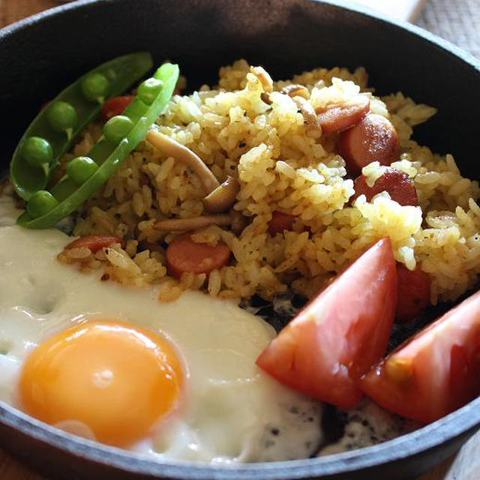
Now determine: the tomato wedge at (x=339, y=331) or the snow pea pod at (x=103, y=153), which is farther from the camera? snow pea pod
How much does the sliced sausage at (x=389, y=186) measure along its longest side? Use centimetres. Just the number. 2
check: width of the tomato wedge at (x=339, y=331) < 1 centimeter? No
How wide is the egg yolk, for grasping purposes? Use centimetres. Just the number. 4
